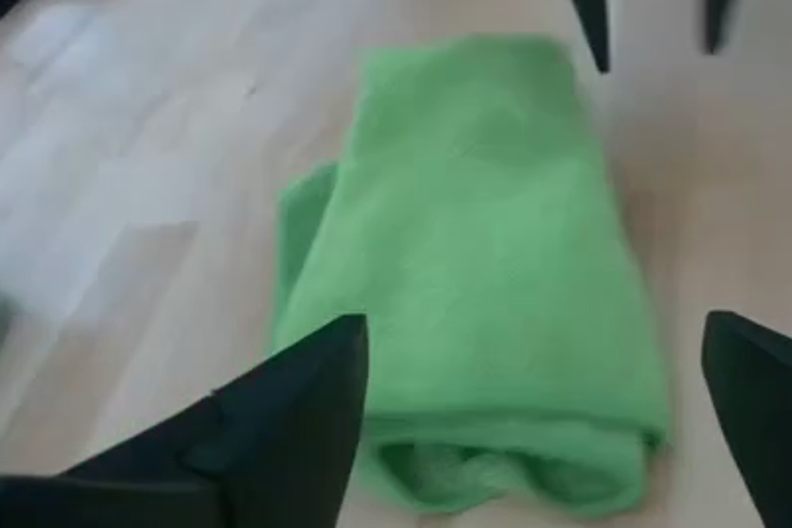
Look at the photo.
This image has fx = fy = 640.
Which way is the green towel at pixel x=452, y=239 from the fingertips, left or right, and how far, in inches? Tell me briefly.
Something like 0.8 inches to the left.
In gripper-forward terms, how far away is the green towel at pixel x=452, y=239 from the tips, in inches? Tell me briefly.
Around 3.5 inches forward.
